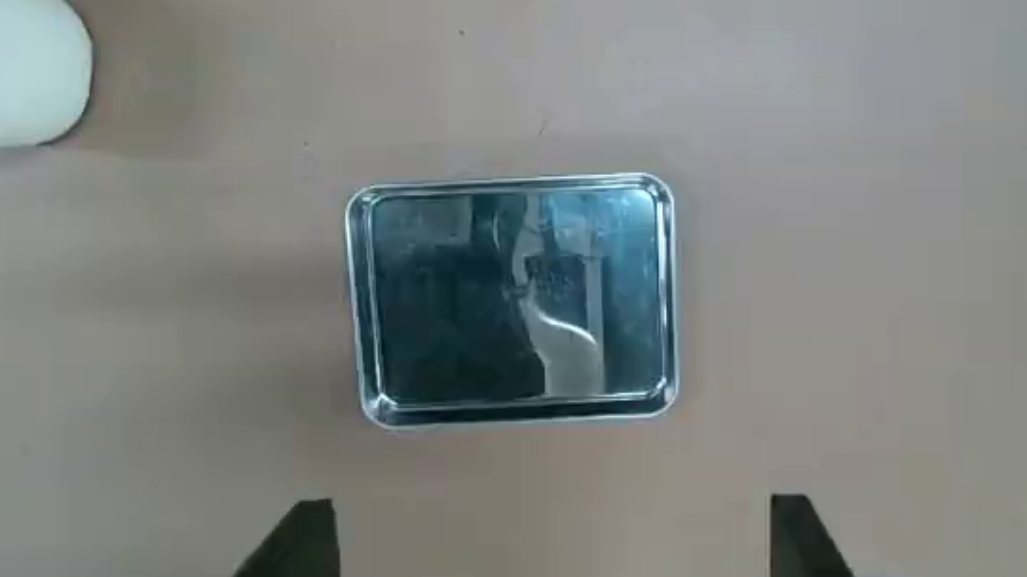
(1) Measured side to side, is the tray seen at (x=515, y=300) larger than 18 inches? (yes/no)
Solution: No
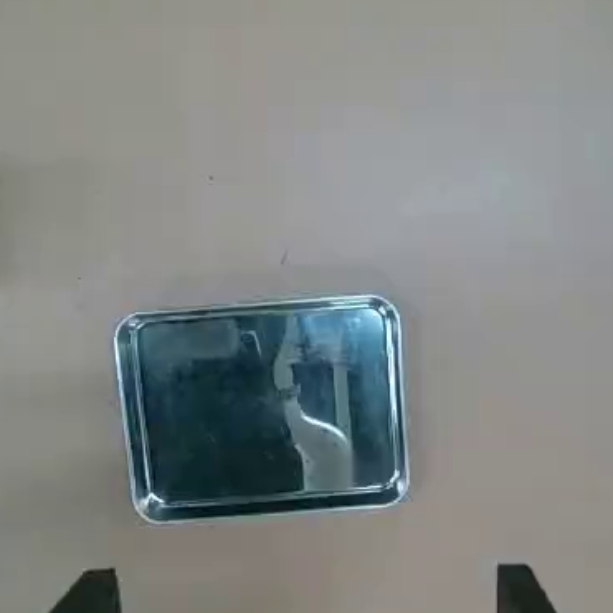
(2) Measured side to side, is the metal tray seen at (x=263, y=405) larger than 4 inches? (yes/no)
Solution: Yes
